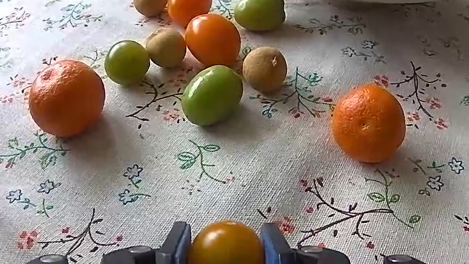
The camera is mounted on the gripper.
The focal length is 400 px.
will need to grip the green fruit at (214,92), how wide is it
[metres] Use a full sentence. In reality, the green fruit at (214,92) is 0.034 m wide.
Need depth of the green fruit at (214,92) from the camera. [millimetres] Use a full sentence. In camera coordinates, the green fruit at (214,92) has a depth of 197 mm.
